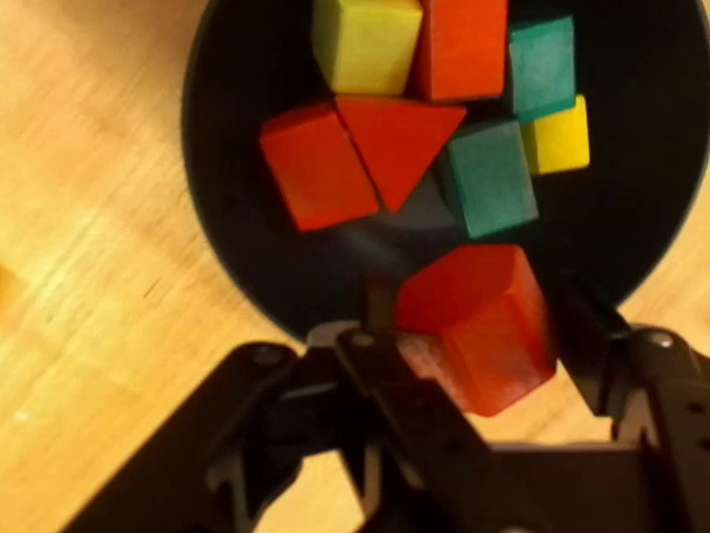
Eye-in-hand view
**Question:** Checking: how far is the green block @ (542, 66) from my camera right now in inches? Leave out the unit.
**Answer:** 8.5

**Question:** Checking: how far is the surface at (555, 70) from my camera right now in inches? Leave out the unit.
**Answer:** 8.5

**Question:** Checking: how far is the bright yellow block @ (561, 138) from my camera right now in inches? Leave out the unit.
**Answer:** 9.1

